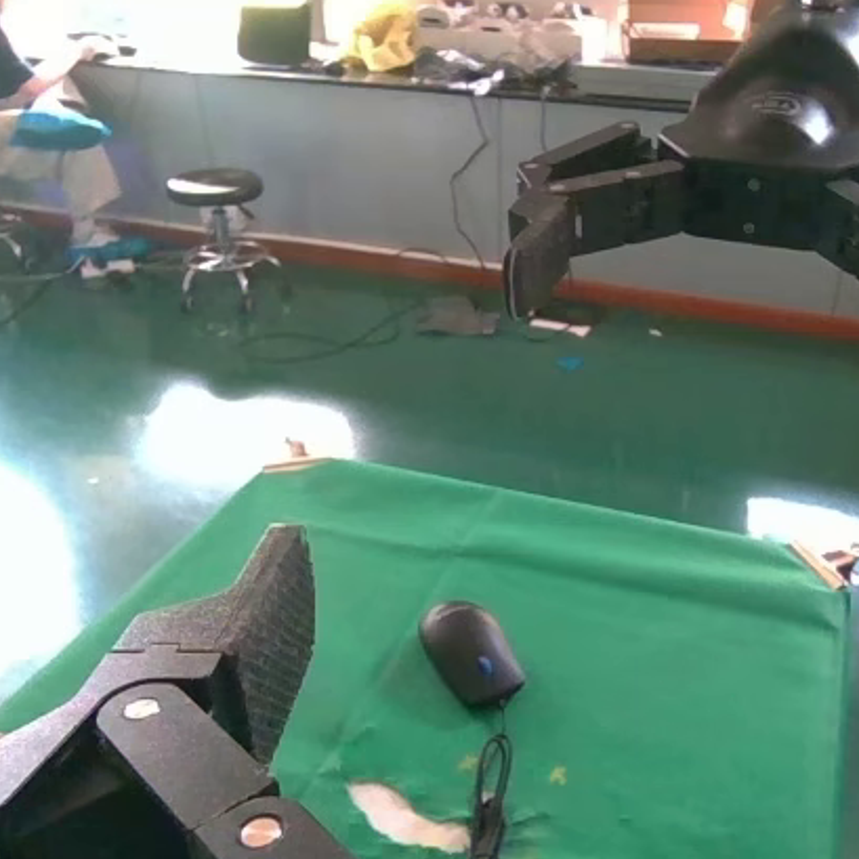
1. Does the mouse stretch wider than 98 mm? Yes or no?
no
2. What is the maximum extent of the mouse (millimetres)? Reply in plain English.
Taking its longest dimension, the mouse measures about 93 mm.
